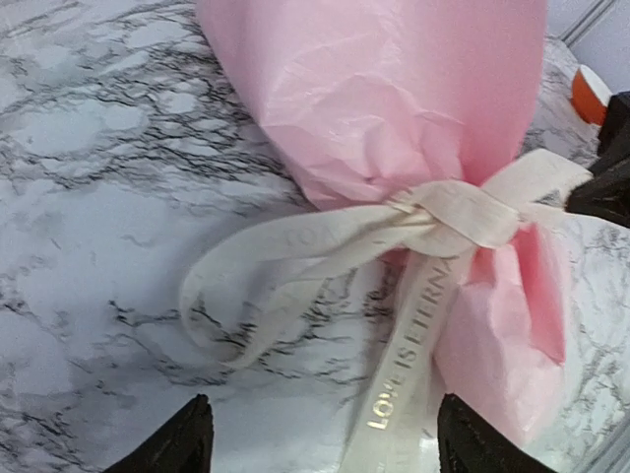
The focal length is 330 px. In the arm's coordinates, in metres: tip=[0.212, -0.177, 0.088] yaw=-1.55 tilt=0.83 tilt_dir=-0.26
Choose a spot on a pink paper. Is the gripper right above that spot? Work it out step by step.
Pink paper: pixel (379, 98)
Going straight down, the gripper lands at: (281, 392)
Gap right in the image ≈ 0.044 m
Gap up in the image ≈ 0.164 m
Image right, in the arm's axes = (cos(yaw), sin(yaw)) = (cos(-1.55), sin(-1.55)) = (0.021, -1.000)
Image up, in the arm's axes = (-sin(yaw), cos(yaw)) = (1.000, 0.021)
Move = gap right × image right + gap up × image up = 0.044 × (0.021, -1.000) + 0.164 × (1.000, 0.021) = (0.165, -0.041) m
New position = tip + move = (0.212, -0.177) + (0.165, -0.041) = (0.377, -0.218) m
Distance to move = √(0.165² + (-0.041)²) = 0.170 m
Lined up (within 0.02 m)? 0.170 ≥ 0.02, so no
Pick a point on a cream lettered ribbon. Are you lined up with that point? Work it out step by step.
Cream lettered ribbon: pixel (443, 219)
Going straight down, the gripper lands at: (281, 392)
Gap right in the image ≈ 0.069 m
Gap up in the image ≈ 0.084 m
Image right, in the arm's axes = (cos(yaw), sin(yaw)) = (cos(-1.55), sin(-1.55)) = (0.021, -1.000)
Image up, in the arm's axes = (-sin(yaw), cos(yaw)) = (1.000, 0.021)
Move = gap right × image right + gap up × image up = 0.069 × (0.021, -1.000) + 0.084 × (1.000, 0.021) = (0.085, -0.067) m
New position = tip + move = (0.212, -0.177) + (0.085, -0.067) = (0.297, -0.244) m
Distance to move = √(0.085² + (-0.067)²) = 0.108 m
Lined up (within 0.02 m)? 0.108 ≥ 0.02, so no
